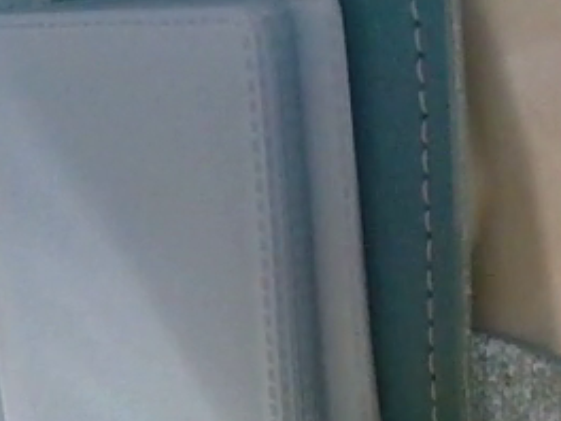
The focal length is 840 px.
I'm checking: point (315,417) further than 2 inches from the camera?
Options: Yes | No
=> Yes
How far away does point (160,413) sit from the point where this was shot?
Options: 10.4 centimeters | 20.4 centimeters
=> 10.4 centimeters
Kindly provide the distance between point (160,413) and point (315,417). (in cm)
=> 2.2 centimeters.
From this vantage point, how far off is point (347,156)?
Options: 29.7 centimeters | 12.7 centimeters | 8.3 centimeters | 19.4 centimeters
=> 8.3 centimeters
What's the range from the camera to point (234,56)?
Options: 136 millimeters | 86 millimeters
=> 86 millimeters
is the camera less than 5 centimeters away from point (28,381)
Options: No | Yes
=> No
